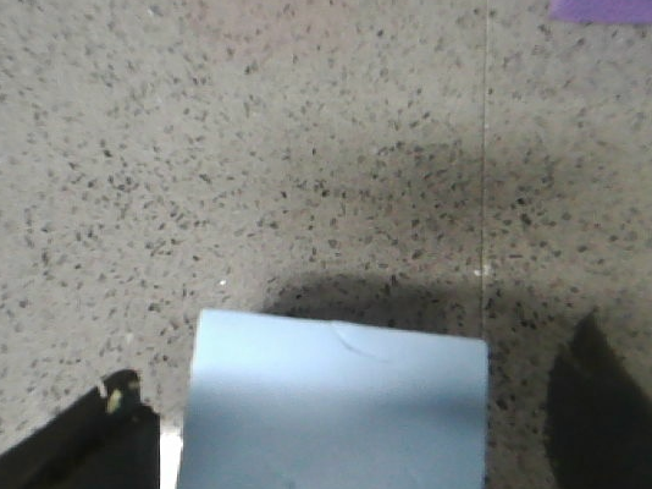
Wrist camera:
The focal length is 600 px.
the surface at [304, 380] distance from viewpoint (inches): 5
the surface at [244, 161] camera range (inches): 7
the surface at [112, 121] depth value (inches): 8
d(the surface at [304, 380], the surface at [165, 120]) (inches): 4
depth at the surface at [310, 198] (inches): 7
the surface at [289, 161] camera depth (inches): 7
